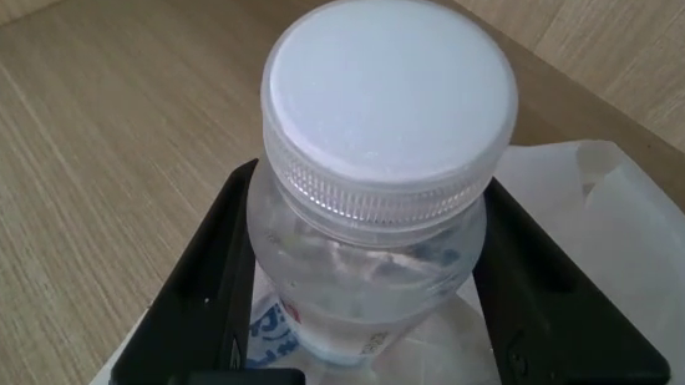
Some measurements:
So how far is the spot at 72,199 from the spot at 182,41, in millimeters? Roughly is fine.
roughly 146 millimetres

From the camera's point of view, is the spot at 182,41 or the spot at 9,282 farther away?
the spot at 182,41

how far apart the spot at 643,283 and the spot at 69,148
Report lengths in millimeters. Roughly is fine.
roughly 368 millimetres

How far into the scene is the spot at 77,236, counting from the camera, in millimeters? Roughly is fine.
roughly 230 millimetres

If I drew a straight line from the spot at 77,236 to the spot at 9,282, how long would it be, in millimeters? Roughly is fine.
roughly 41 millimetres

